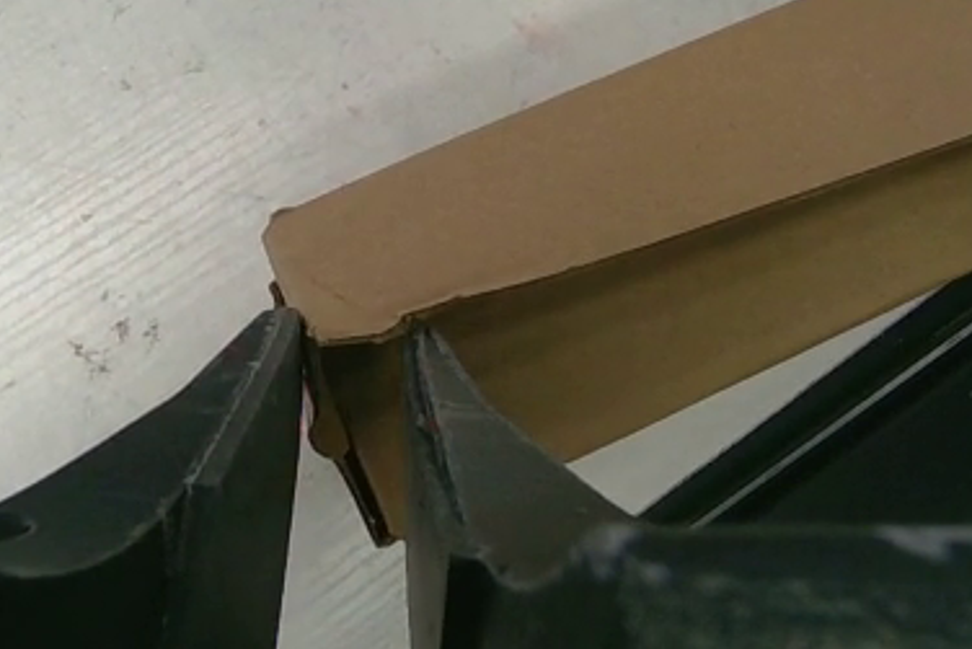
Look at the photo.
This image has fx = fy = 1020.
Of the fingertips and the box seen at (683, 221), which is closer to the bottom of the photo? The fingertips are nearer the bottom of the photo than the box seen at (683, 221).
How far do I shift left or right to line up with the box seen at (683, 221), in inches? About 2.2 inches right.
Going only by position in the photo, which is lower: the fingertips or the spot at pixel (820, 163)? The fingertips are lower in the photo.
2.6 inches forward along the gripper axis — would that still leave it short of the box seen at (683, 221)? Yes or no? no
